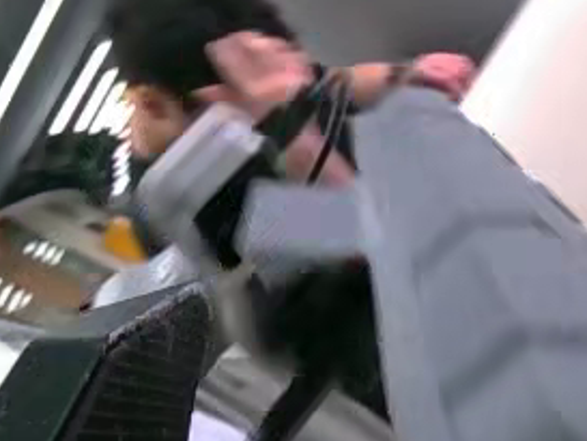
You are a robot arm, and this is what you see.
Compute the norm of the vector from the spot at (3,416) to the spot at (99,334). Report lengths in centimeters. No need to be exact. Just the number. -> 1
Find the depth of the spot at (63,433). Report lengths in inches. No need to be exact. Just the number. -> 3
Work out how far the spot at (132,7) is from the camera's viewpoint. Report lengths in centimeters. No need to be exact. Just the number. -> 51
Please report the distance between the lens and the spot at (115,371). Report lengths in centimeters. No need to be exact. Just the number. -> 8
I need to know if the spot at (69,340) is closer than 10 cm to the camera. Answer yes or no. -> Yes.
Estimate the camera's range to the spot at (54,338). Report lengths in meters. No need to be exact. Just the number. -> 0.08
